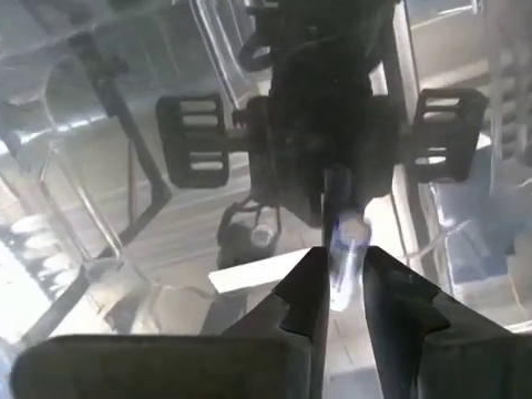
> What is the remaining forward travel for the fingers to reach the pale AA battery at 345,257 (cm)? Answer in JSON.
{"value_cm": 0.6}
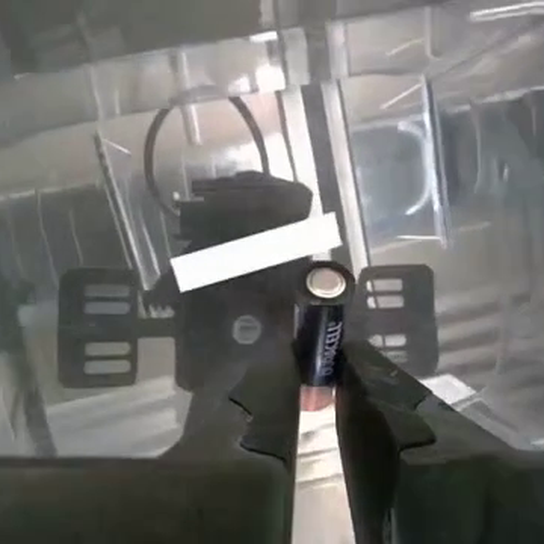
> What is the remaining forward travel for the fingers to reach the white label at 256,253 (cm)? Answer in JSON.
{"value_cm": 2.0}
